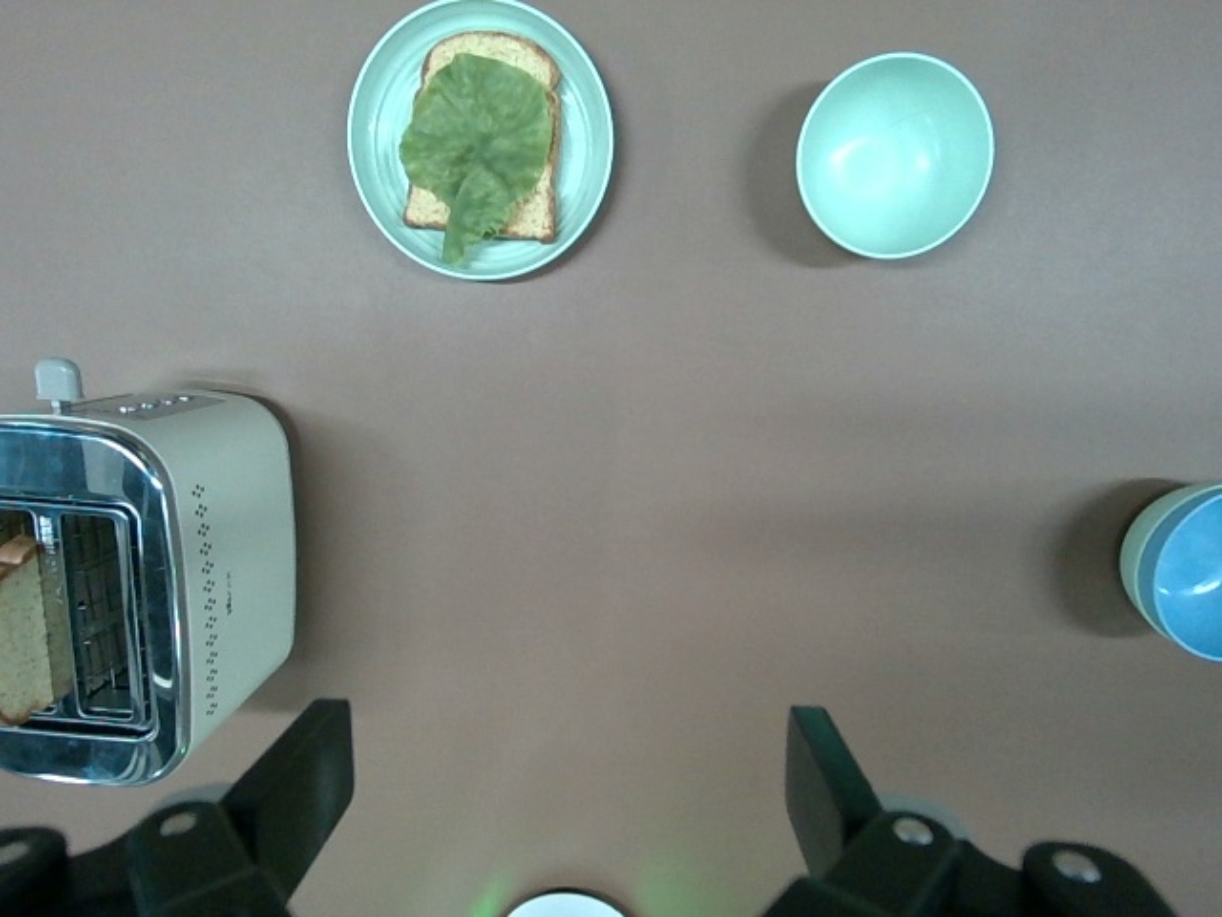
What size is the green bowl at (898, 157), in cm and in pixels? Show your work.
True span ≈ 13.5 cm
Edges: (827, 87), (962, 222)
Span in the image = √((962 − 827)² + (222 − 87)²) = 191 px
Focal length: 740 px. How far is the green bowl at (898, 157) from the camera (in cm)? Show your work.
Depth = focal length × true span ÷ span in the image = 740 × 13.5 ÷ 191 = 52.3 cm
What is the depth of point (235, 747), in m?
0.69
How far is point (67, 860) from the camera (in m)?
0.10
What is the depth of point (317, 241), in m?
0.59
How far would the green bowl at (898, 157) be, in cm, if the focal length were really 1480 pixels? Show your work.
Depth = focal length × true span ÷ span in the image = 1480 × 13.5 ÷ 191 = 104.6 cm
